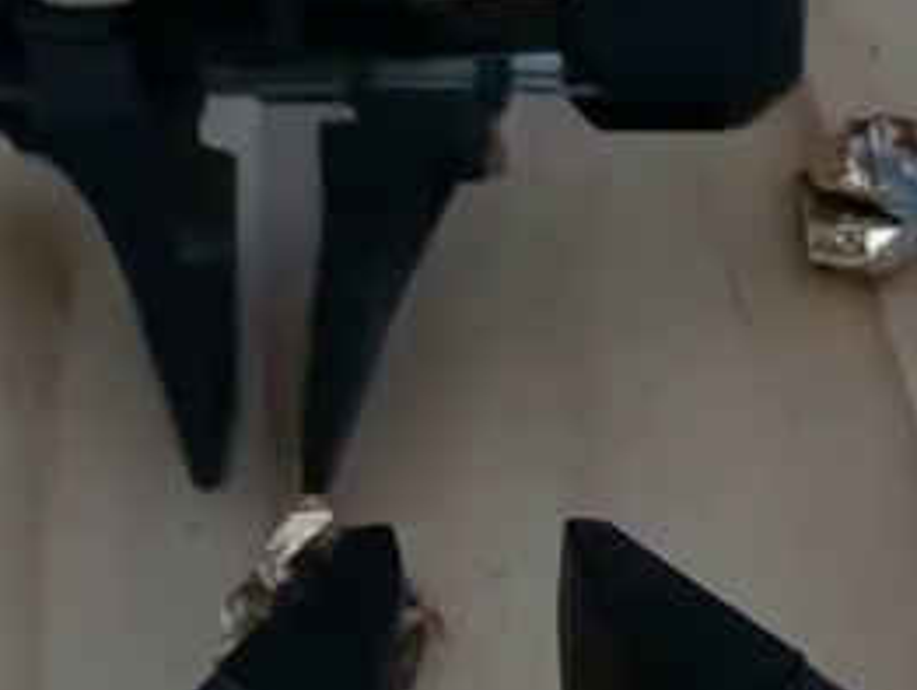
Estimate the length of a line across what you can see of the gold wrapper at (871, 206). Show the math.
Real size ≈ 3.6 cm
Edges: (871, 117), (871, 274)
Apparent size = 274 - 117 = 157 px
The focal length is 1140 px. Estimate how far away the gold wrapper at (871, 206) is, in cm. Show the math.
Depth = focal length · real size / apparent size = 1140 · 3.6 / 157 = 26.1 cm
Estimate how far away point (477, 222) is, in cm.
27.1
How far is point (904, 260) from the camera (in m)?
0.250
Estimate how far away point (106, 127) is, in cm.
20.6
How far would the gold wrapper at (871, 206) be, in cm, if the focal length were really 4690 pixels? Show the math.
Depth = focal length · real size / apparent size = 4690 · 3.6 / 157 = 107.5 cm
